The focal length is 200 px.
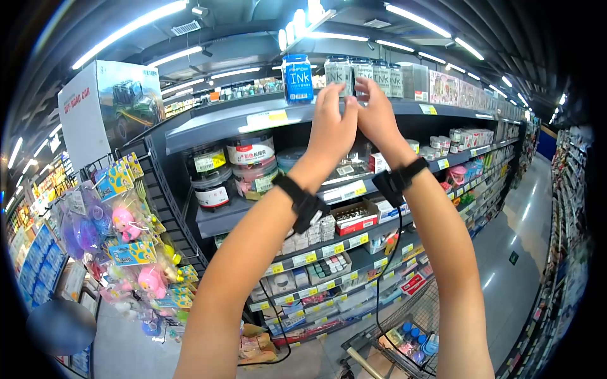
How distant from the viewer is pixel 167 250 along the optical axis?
1.171 feet

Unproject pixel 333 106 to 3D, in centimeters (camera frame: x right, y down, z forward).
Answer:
(4.9, -13.1, 27.9)

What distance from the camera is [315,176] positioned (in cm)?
27.3

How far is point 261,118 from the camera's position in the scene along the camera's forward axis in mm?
377

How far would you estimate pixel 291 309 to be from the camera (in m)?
0.86

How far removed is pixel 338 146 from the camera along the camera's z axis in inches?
10.89

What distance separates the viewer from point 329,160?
0.905 feet

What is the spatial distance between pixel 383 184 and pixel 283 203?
18.1 cm

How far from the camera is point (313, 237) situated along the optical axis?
2.159 feet

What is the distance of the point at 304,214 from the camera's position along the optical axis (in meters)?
0.30

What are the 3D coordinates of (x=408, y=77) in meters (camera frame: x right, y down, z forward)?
(0.354, -0.375, 0.491)

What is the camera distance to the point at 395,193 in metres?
0.31

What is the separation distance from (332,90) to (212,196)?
1.184 ft

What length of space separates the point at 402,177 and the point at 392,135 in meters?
0.07

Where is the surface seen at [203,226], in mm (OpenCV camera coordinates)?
(-246, 90, 442)
